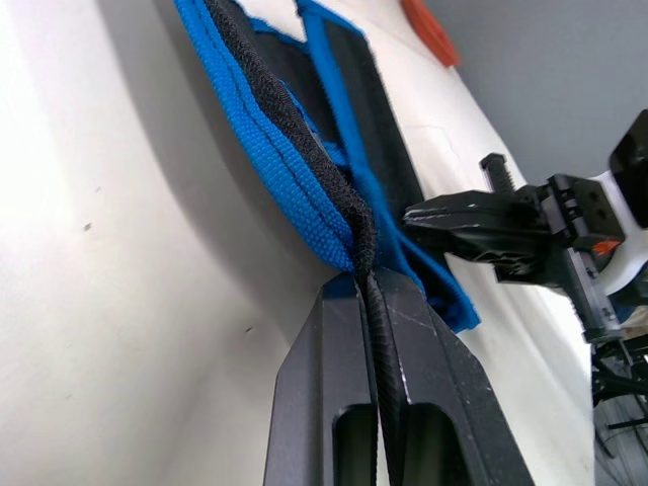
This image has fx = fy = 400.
1. Between the point at x=352, y=384 and the point at x=196, y=252, how much farther out is the latter in millimetres? No need to be exact. Say it as you would aloud.
fifty-four millimetres
2. In terms of distance from the camera, does the point at x=110, y=171 exceed the point at x=132, y=74?
no
3. Would you say the point at x=172, y=99 or the point at x=80, y=408 is farther from the camera?
the point at x=172, y=99
4. Please verify whether the lens is less than 180 millimetres from the point at x=87, y=240.
yes
